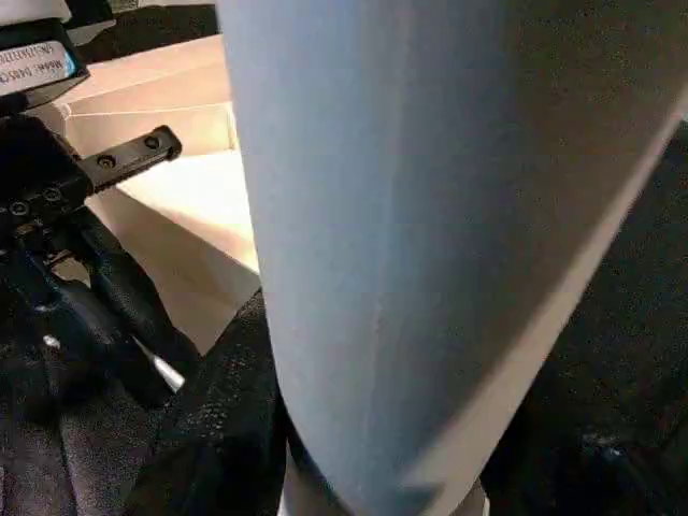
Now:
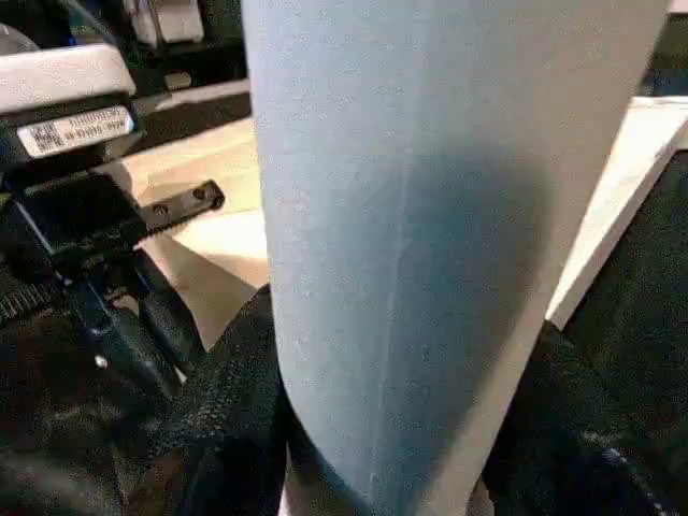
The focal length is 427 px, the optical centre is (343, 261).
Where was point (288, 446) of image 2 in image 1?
on the gripper
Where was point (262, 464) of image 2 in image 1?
on the gripper
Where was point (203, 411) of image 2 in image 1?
on the gripper
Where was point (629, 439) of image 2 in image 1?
on the gripper
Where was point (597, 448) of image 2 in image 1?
on the gripper
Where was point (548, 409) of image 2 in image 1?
on the gripper
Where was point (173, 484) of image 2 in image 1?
on the gripper
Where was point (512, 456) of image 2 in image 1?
on the gripper
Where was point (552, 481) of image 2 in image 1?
on the gripper
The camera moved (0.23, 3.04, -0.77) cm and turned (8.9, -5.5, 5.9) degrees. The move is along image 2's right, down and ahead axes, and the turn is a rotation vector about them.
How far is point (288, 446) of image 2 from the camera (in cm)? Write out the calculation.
In image 1: it moves with the camera, so can't triangulate
Estimated depth ≈ 7.7 cm
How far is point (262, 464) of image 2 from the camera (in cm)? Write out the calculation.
In image 1: it moves with the camera, so can't triangulate
Estimated depth ≈ 6.4 cm
